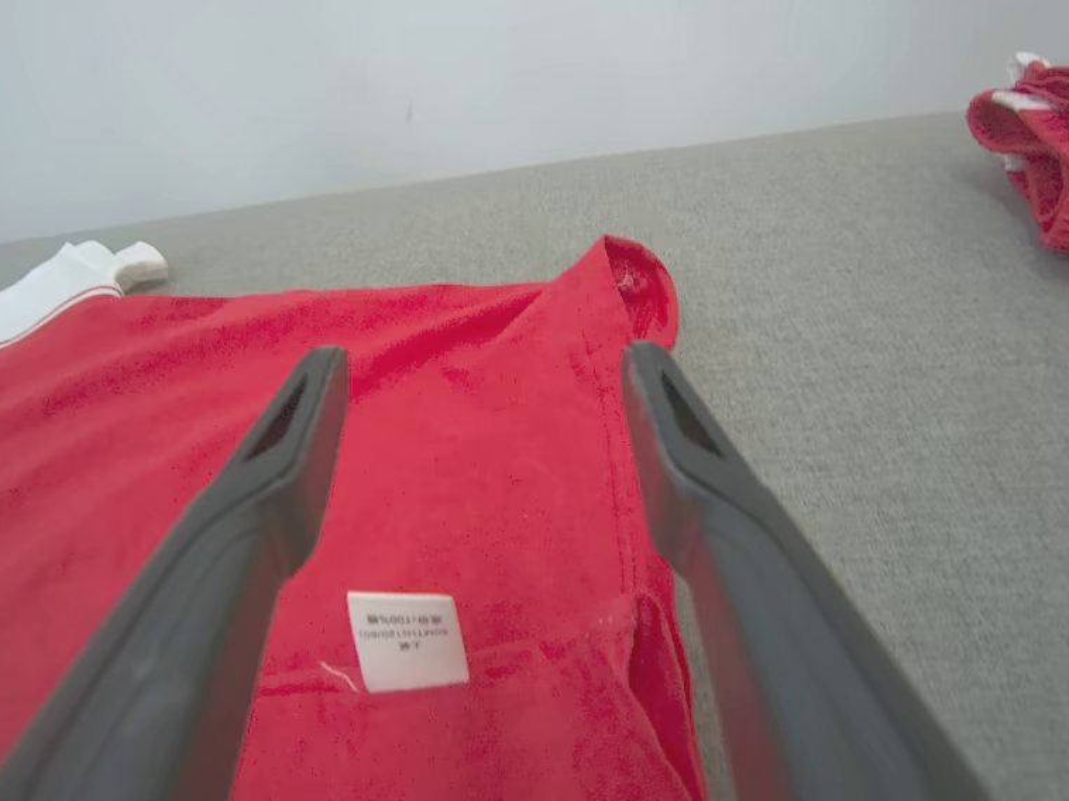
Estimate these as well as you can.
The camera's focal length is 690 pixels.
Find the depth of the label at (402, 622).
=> That's 16.7 cm.
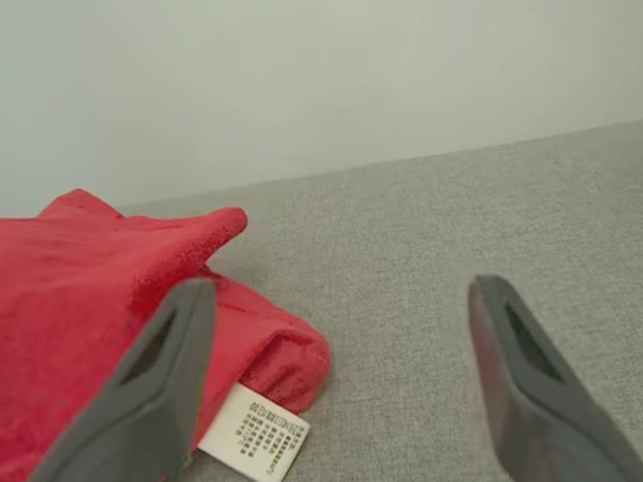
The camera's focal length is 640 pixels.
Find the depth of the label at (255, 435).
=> That's 22.6 cm.
